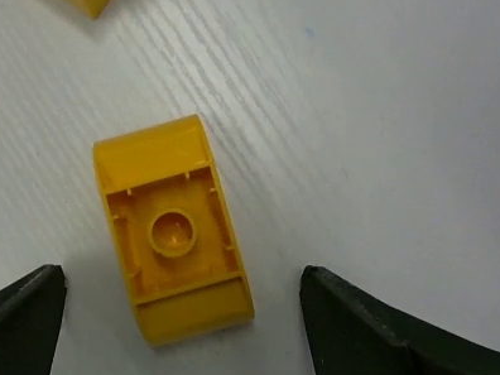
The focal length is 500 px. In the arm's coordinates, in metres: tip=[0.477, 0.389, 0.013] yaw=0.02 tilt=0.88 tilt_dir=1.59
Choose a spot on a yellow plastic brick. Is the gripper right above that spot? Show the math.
Yellow plastic brick: at (157, 177)
Where the gripper would land: (180, 275)
Error right in the picture: about -0.006 m
Error up in the picture: about 0.028 m
Picture right, in the arm's axes = (cos(yaw), sin(yaw)) = (cos(0.02), sin(0.02)) = (1.000, 0.020)
Picture up, in the arm's axes = (-sin(yaw), cos(yaw)) = (-0.020, 1.000)
Move = error right * picture right + error up * picture up = -0.006 * (1.000, 0.020) + 0.028 * (-0.020, 1.000) = (-0.007, 0.028) m
Goal = tip + move = (0.477, 0.389) + (-0.007, 0.028) = (0.470, 0.417) m
Length of the move = sqrt((-0.007)^2 + 0.028^2) = 0.029 m
Lined up (within 0.02 m)? 0.029 >= 0.02, so no
